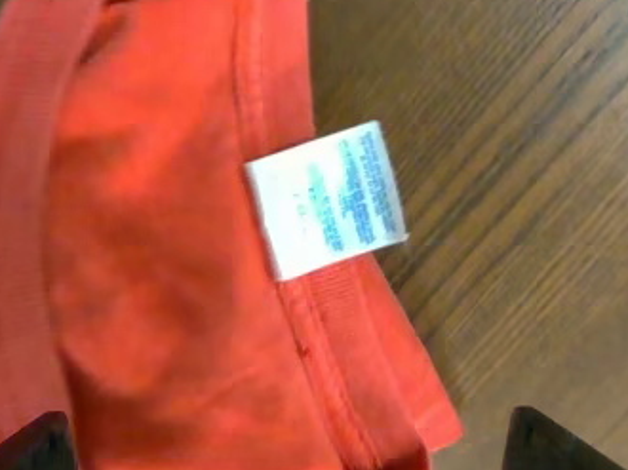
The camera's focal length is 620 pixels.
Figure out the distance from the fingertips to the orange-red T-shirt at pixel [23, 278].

3.8 in

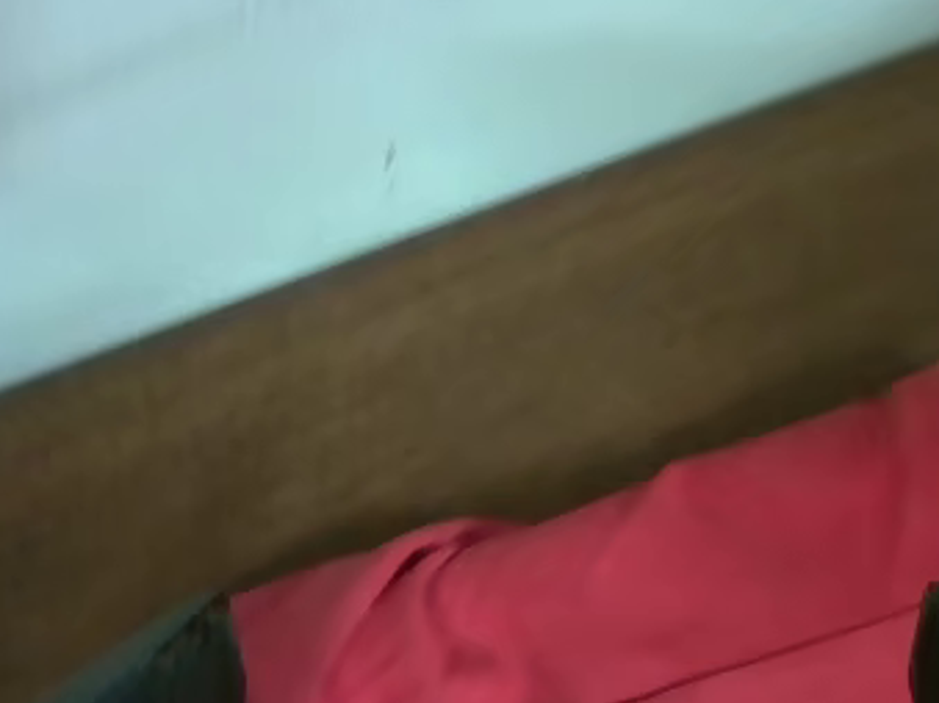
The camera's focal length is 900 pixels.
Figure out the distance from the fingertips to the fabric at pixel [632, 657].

4.4 in

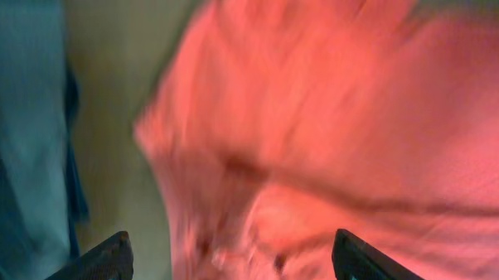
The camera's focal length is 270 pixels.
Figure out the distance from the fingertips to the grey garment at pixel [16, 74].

7.7 in

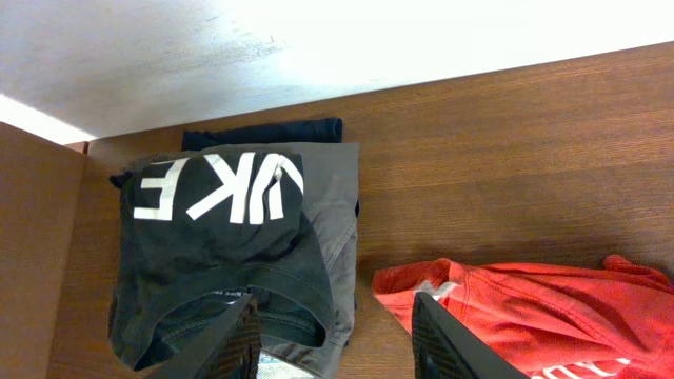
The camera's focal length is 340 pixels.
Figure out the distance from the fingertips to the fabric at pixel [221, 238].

11.6 in

